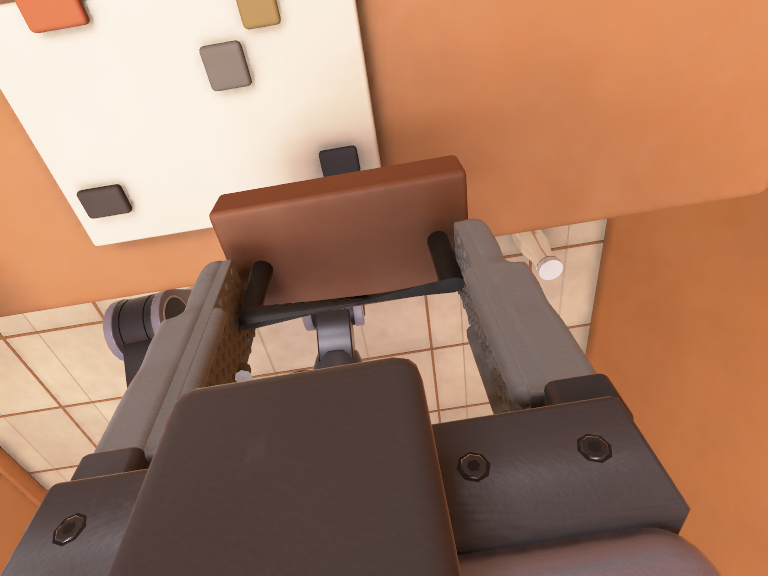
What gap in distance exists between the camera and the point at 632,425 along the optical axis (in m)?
0.068

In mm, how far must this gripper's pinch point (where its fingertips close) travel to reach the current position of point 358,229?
17

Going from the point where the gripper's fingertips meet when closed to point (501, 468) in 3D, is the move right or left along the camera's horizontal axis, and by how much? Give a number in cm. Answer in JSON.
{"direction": "right", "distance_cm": 2.9}

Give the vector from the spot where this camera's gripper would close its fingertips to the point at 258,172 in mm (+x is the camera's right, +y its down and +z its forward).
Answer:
(-51, -53, 69)

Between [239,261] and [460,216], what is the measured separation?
82 millimetres

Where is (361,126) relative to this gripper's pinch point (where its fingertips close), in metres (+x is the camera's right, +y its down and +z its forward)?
(0.001, -0.073, 0.059)

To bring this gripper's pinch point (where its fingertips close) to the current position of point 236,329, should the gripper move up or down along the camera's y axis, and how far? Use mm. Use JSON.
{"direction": "down", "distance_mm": 18}

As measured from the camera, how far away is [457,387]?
1.531 metres

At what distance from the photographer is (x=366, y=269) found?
0.171m

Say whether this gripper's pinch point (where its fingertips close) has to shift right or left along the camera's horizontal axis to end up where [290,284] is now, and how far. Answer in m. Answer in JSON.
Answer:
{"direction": "left", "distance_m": 0.024}

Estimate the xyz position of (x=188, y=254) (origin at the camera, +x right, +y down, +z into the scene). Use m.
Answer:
(-0.115, -0.020, 0.265)

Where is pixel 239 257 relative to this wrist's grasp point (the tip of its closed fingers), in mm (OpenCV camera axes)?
(-41, -6, 7)

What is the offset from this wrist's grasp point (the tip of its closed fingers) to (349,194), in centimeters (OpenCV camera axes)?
(0.0, -2.7, -0.4)

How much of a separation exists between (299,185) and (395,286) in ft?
0.172

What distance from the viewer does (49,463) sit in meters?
1.607

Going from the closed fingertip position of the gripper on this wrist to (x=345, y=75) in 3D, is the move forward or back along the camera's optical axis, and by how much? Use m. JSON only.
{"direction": "forward", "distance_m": 0.046}

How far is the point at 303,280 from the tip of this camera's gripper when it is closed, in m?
0.024

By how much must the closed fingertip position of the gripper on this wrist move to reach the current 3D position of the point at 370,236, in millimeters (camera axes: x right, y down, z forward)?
(7, -14, 6)

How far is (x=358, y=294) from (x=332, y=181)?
4.5cm

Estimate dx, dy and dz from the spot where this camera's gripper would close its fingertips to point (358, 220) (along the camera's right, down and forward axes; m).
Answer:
(0.003, -0.019, 0.002)
